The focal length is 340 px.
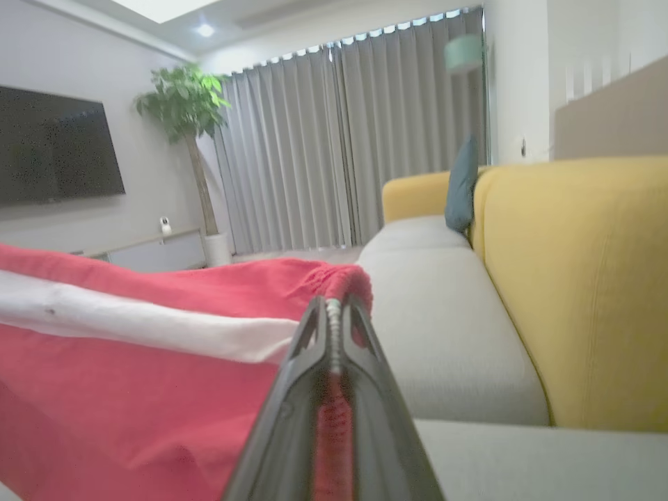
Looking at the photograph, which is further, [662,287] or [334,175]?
[334,175]

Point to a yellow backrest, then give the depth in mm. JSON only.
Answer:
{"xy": [623, 278], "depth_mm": 438}

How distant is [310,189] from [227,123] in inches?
49.60

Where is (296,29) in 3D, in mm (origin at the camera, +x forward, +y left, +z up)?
(3696, 386, 2283)

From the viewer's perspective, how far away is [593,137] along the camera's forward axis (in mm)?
1144

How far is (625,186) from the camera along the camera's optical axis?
46.5 centimetres

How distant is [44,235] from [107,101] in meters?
1.26

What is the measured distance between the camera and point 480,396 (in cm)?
57.7

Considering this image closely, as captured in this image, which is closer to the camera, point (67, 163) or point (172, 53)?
point (67, 163)

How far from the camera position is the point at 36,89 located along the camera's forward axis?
232.9 cm

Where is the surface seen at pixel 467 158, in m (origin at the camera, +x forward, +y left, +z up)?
(1.781, -0.676, 0.466)

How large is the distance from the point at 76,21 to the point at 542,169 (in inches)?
135.23

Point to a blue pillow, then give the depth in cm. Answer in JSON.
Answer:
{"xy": [463, 184], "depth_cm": 175.8}

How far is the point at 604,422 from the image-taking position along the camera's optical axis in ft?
1.57

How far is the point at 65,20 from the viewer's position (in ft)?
8.44

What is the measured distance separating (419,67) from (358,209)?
4.973 feet

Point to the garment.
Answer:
(95, 369)

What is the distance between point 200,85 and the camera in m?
3.37

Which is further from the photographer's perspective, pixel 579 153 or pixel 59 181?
pixel 59 181

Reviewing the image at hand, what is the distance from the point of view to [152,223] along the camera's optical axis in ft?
10.43
